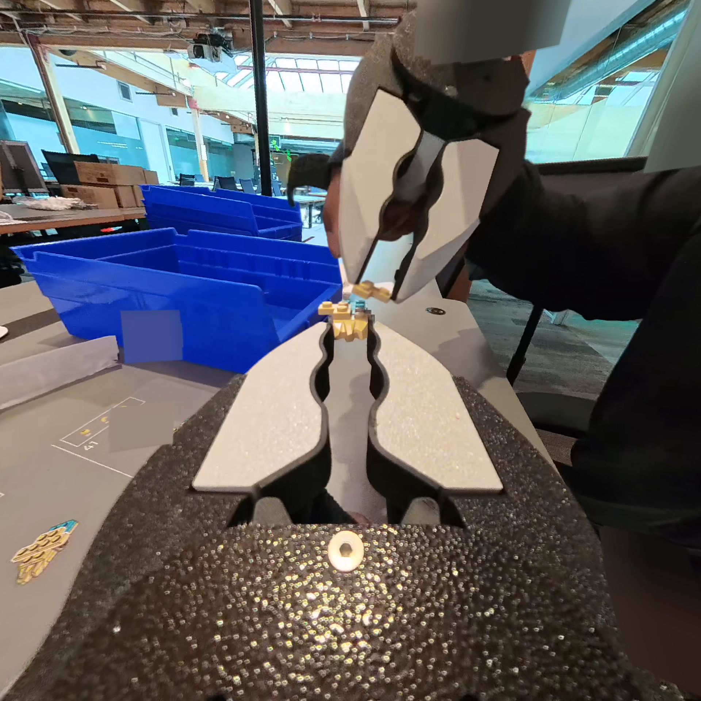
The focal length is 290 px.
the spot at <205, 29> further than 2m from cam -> yes
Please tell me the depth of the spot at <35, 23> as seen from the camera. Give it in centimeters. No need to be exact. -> 452
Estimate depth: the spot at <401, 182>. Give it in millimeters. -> 177
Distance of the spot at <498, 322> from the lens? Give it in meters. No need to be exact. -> 2.57
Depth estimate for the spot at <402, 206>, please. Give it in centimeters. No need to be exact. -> 19
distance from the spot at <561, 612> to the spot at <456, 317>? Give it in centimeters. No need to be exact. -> 49
